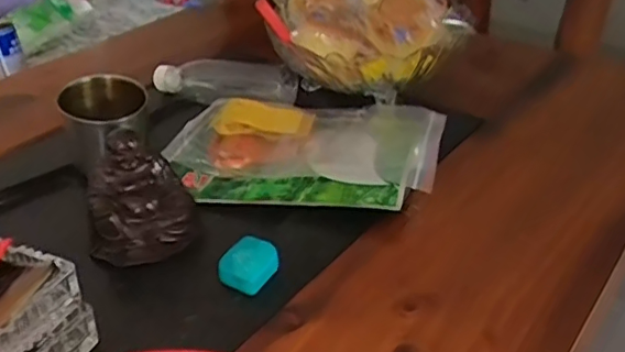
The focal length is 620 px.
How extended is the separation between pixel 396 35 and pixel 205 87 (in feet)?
0.834

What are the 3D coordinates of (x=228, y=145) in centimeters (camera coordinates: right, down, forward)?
(-8.9, -3.2, 65.6)

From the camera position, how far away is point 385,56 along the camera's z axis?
63.9 cm

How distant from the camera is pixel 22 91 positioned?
0.795m

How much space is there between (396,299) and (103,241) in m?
0.253

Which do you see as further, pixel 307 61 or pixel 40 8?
pixel 40 8

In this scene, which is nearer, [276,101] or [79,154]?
[79,154]

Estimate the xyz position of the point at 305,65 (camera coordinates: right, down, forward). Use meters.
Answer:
(-0.008, -0.119, 0.664)

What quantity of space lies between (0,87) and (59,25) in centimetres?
61.3

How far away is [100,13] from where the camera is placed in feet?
5.171

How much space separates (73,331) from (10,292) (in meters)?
0.050

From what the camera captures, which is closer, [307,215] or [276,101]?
[307,215]

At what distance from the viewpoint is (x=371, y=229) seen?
539 millimetres

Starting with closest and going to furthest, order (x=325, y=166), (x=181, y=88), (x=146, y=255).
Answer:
(x=146, y=255) → (x=325, y=166) → (x=181, y=88)

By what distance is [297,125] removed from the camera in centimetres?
67.3

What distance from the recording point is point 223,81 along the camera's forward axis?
74.1 centimetres

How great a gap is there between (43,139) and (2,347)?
0.278 meters

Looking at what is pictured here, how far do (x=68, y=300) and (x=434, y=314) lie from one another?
26.6 centimetres

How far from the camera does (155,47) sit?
1120 mm

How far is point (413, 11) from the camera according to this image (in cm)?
65.4

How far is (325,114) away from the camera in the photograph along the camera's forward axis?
2.423 feet

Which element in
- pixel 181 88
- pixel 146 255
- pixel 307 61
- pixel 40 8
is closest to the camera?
pixel 146 255

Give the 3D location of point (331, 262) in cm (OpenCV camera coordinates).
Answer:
(1.6, 7.2, 51.5)
